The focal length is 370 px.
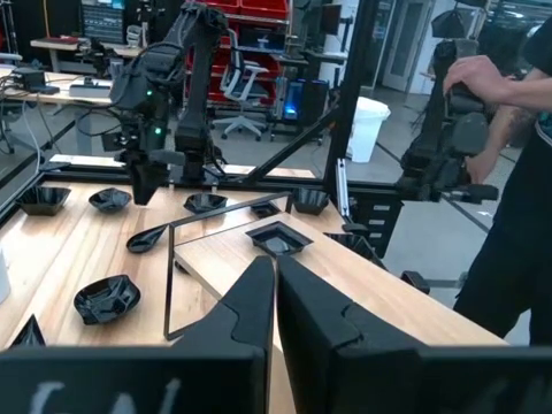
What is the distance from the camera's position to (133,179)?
66.7 centimetres

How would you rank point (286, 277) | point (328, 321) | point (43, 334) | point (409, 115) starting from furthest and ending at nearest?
point (409, 115) → point (43, 334) → point (286, 277) → point (328, 321)

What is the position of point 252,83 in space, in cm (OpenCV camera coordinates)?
(-25.6, -129.9, 391.3)

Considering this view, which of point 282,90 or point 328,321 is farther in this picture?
point 282,90

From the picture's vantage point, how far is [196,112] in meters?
0.84

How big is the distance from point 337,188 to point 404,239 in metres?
1.85

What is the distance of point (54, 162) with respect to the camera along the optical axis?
0.91 metres

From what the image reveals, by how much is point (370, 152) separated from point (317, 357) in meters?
3.75

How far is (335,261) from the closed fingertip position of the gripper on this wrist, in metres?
0.36

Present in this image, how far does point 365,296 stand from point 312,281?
343 millimetres

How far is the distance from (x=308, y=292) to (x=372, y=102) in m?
3.82

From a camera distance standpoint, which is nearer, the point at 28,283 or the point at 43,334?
the point at 43,334

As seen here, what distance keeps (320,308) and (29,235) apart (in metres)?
0.74

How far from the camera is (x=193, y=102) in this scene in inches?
32.80

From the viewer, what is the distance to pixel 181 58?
0.65 metres

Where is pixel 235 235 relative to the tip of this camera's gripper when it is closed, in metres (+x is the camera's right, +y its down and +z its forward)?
(-0.054, 0.016, 0.371)

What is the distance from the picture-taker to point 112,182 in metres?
0.88

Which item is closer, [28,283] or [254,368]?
[254,368]

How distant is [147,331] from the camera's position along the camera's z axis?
1.631 feet

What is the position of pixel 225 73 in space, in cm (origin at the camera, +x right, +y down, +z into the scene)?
(-53.2, -140.6, 388.2)

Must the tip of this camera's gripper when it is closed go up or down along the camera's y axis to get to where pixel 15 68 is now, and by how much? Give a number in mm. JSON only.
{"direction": "up", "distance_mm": 800}

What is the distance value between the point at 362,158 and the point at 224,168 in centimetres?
286.0

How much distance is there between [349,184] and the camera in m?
1.03

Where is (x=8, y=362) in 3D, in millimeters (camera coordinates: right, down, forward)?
(-25, 15, 32)

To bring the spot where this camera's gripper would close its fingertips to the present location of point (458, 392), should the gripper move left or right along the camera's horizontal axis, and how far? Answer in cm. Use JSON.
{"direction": "right", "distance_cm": 1.7}

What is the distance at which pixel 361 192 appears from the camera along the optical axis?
101.9 centimetres

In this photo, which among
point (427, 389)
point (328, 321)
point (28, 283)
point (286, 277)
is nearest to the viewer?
point (427, 389)
